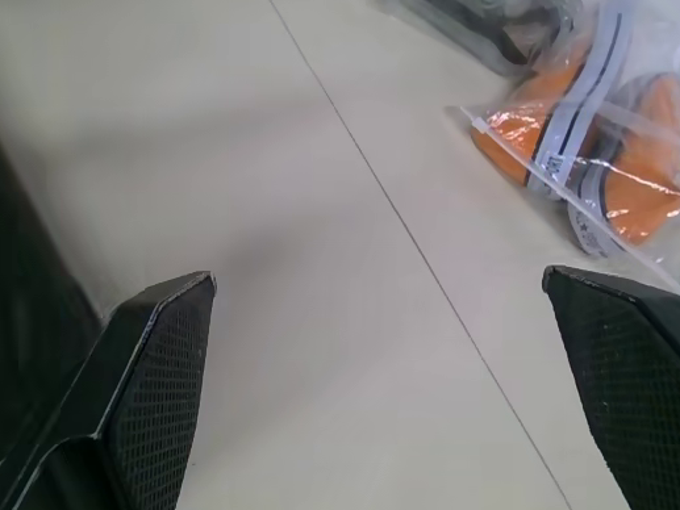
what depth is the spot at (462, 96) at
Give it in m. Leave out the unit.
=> 0.430
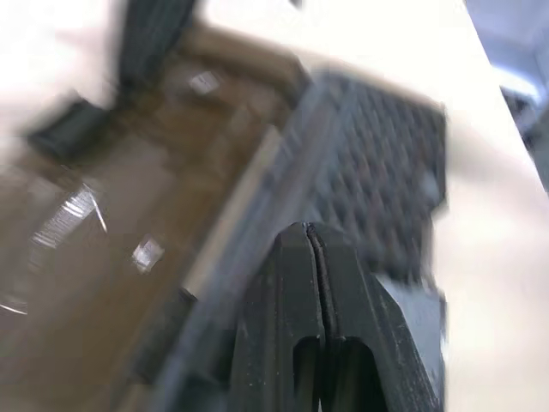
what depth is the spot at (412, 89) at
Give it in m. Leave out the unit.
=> 0.238
